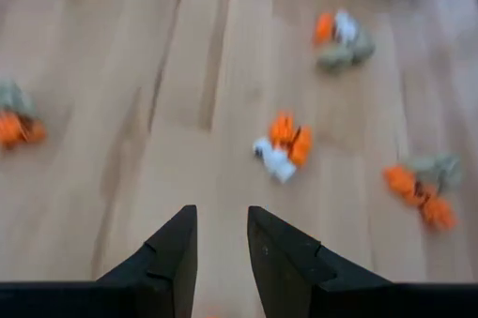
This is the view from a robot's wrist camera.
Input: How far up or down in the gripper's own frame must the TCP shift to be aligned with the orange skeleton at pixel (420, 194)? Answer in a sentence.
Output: It's 4.7 cm down in the gripper's frame.
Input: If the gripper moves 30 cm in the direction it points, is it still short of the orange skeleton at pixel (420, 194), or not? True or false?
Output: false
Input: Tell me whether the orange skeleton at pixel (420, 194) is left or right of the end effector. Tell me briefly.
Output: Going by the photo, right.
